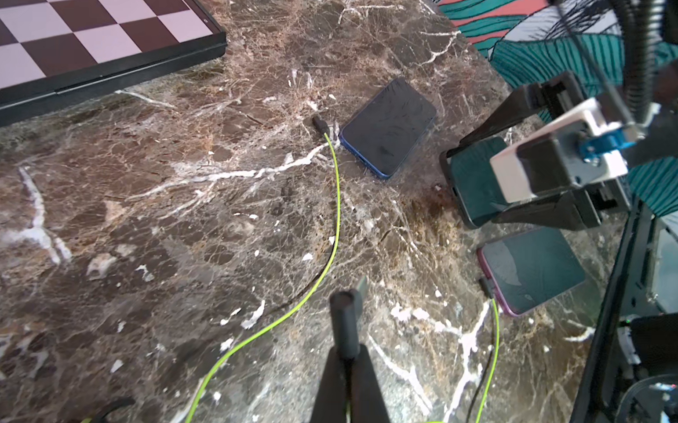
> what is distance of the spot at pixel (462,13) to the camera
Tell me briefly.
Somewhere near 580 millimeters.
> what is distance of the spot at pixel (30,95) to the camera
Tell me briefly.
Somewhere near 201 millimeters.
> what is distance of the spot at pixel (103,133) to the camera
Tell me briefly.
Somewhere near 230 millimeters.
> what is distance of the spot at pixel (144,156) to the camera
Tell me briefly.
Somewhere near 234 millimeters.
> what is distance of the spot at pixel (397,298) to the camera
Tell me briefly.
Somewhere near 264 millimeters.
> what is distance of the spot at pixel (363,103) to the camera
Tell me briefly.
Somewhere near 352 millimeters.
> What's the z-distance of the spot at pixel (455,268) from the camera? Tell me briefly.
300 millimeters from the camera.
